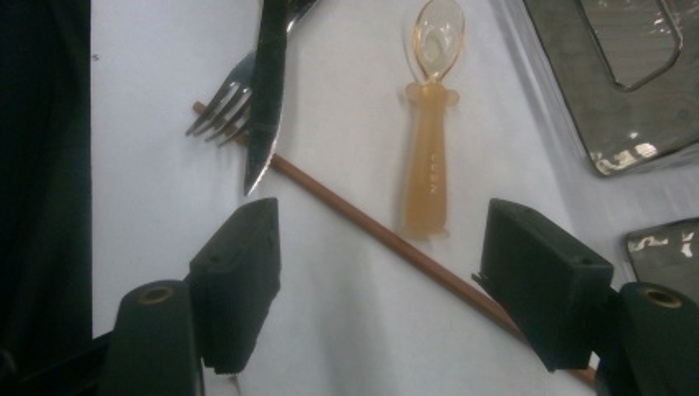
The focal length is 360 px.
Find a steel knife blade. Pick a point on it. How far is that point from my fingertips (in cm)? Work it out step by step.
Where the fingertips would meet: pixel (377, 219), depth ≈ 11.2 cm
Steel knife blade: pixel (267, 75), depth ≈ 16.0 cm
Forward = object depth - fingertip depth = 16.0 - 11.2 = 4.8 cm
Right of the fingertips ≈ -4.5 cm
Down from the fingertips ≈ -6.2 cm
Total distance = sqrt(forward^2 + right^2 + down^2) = sqrt(4.8^2 + (-4.5)^2 + (-6.2)^2) = 9.0 cm
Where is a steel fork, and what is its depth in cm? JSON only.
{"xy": [225, 116], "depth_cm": 16.0}
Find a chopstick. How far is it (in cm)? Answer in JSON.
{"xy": [469, 294], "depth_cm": 16.1}
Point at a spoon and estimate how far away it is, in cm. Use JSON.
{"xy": [437, 30], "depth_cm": 20.5}
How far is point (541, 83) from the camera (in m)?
0.211
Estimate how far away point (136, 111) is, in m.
0.153
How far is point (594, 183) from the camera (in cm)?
19.7
